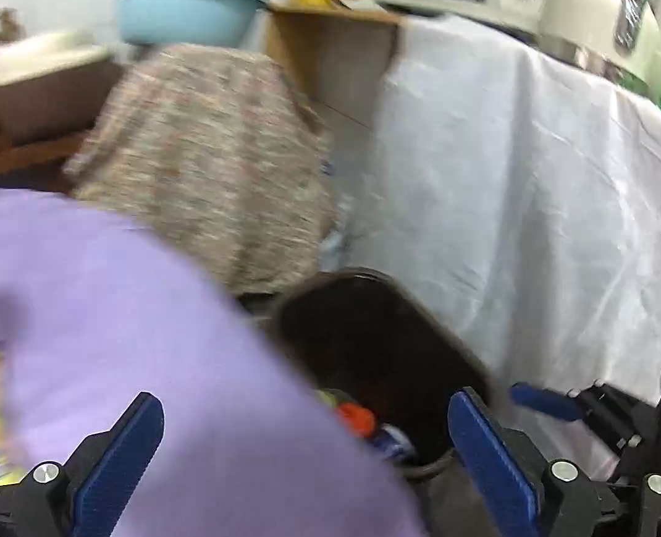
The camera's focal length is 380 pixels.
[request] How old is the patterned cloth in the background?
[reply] I can't tell how old the patterned cloth is from this photo.
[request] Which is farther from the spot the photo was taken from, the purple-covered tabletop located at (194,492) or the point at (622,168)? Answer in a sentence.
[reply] The point at (622,168), it's more distant.
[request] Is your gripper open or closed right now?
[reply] My gripper is open, with its blue-padded fingers spread apart.
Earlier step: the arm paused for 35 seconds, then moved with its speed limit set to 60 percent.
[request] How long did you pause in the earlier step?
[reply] I paused for 35 seconds.
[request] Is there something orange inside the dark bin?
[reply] Yes, there is something orange inside the dark bin.
